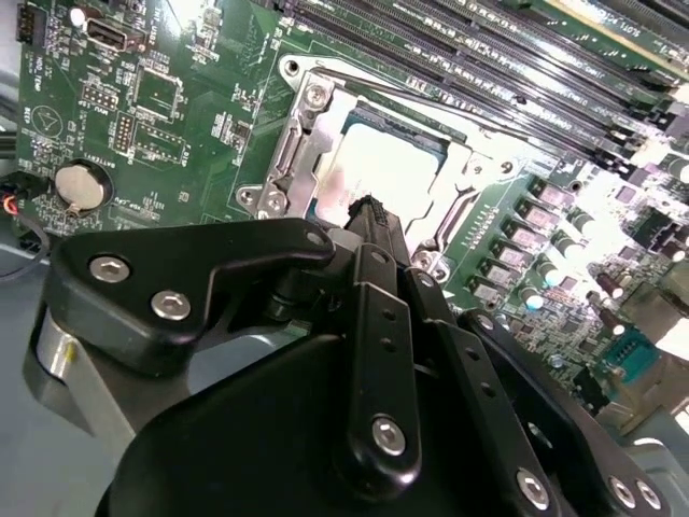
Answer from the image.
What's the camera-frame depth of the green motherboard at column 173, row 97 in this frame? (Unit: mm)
167 mm
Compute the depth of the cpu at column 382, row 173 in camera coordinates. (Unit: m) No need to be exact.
0.17 m
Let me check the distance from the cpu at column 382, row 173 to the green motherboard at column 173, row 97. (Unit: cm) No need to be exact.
9 cm
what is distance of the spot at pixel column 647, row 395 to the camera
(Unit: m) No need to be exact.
0.20 m
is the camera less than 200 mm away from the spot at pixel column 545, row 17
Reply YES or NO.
YES
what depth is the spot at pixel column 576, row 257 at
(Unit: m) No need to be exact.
0.19 m
